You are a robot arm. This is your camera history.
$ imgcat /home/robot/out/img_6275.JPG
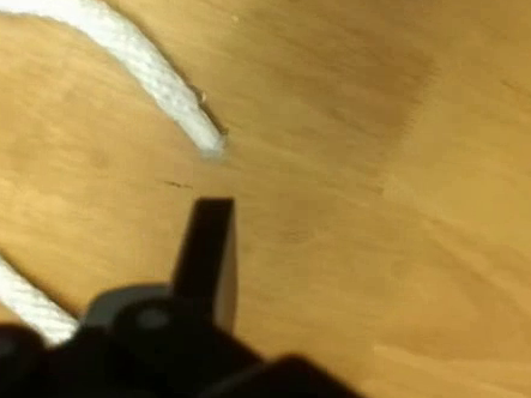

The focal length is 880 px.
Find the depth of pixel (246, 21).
0.413 m
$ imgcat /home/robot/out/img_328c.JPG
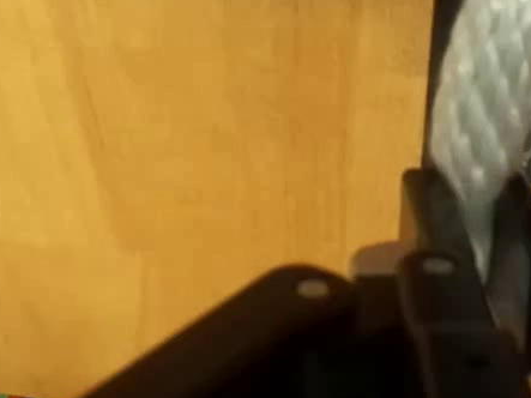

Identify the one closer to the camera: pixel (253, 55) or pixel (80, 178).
Pixel (253, 55)
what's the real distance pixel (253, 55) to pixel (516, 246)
0.148 m
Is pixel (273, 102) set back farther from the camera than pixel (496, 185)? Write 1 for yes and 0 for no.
1
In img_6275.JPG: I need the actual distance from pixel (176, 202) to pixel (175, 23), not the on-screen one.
0.089 m
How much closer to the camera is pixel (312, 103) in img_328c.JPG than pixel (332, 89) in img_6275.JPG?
0.139 m
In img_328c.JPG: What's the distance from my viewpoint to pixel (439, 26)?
0.183 m
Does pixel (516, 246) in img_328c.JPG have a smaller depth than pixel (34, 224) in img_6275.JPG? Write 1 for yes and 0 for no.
1
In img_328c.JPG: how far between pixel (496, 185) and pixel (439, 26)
0.042 m
